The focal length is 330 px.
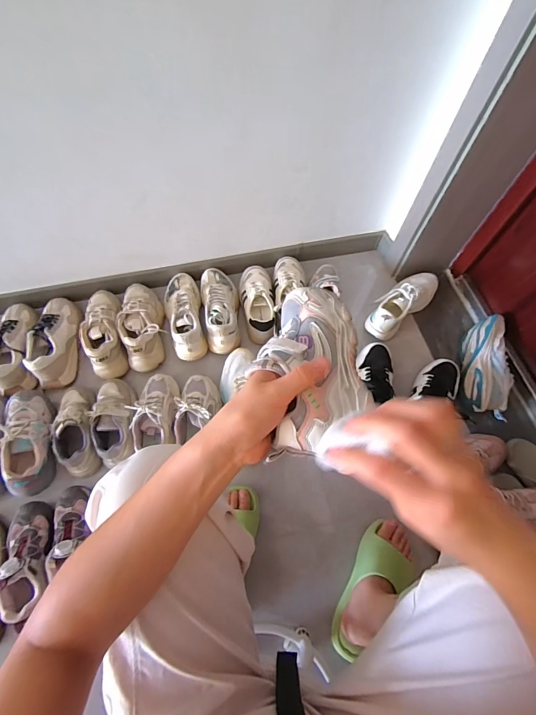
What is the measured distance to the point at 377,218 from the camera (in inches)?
38.13

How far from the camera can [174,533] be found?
281mm

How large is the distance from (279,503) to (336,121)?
862 mm

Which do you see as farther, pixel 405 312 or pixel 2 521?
pixel 405 312

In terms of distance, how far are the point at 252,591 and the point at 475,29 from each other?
3.795 feet

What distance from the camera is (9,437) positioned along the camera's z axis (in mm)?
706

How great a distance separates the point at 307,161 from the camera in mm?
792

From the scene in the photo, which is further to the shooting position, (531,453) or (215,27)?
(531,453)

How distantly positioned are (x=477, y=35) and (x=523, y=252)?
48.5 centimetres

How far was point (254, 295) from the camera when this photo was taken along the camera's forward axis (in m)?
0.897

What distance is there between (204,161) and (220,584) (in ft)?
2.636

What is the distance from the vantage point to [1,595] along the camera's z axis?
58.2cm

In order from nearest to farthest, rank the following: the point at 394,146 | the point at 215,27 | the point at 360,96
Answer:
the point at 215,27, the point at 360,96, the point at 394,146

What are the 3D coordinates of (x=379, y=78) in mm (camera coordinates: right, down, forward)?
(225, -563, 670)

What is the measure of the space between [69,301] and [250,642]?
35.56 inches

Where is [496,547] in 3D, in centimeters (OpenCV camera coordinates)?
(15.9, 13.2, 23.1)

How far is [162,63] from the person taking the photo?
0.596 metres

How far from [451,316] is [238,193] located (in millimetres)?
717

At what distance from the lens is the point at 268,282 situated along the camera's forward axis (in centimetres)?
92.7

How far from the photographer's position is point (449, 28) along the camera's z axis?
610 millimetres

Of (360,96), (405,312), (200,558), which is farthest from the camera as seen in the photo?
(405,312)

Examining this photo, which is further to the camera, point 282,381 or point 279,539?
point 279,539

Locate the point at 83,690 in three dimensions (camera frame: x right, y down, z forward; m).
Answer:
(-0.145, 0.262, 0.260)
